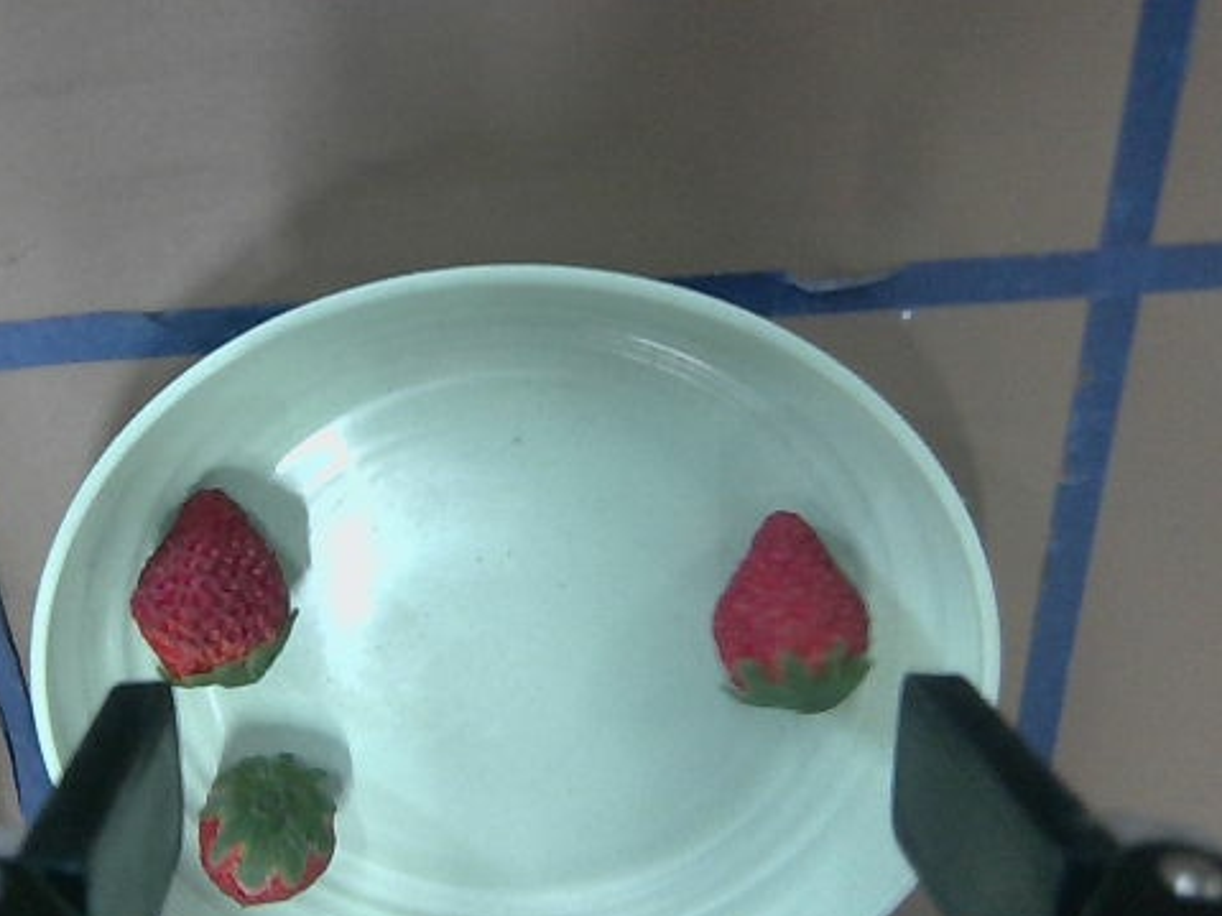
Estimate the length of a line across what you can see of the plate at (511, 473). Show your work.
Real size ≈ 19.0 cm
Edge pixels: (34, 649), (998, 649)
Apparent size = 998 - 34 = 964 px
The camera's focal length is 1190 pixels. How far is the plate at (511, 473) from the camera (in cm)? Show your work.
Distance = focal length · real size / apparent size = 1190 · 19.0 / 964 = 23.5 cm
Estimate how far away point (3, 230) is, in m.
0.228
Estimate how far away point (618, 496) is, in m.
0.242
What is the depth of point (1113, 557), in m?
0.255
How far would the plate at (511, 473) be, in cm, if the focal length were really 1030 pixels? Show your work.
Distance = focal length · real size / apparent size = 1030 · 19.0 / 964 = 20.3 cm
